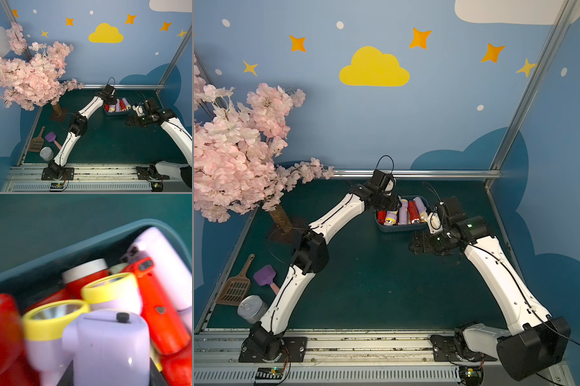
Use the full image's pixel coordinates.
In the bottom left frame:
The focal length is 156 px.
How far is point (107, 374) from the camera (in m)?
0.07
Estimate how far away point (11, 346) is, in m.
0.09
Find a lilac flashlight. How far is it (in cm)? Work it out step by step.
Location: (108, 346)
Endpoints: (73, 355), (149, 355)
Size in the image = 149 − 73 = 76 px
True size ≈ 3.4 cm
Depth = focal length × true size / size in the image = 156 × 3.4 / 76 = 7.0 cm
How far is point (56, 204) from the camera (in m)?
0.20
